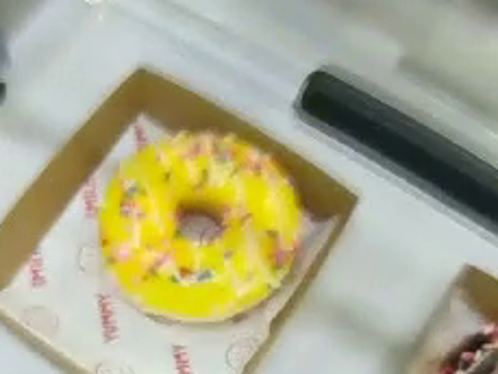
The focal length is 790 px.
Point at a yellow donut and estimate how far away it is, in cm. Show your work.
Pixel: (212, 175)
Opposite edges: (101, 227), (299, 227)
Size in the image = 299 - 101 = 198 px
Physical size ~ 9.0 cm
Distance = focal length * physical size / size in the image = 790 * 9.0 / 198 = 35.9 cm
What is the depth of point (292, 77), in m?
0.20
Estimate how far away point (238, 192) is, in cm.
35.9
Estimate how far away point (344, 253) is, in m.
0.39
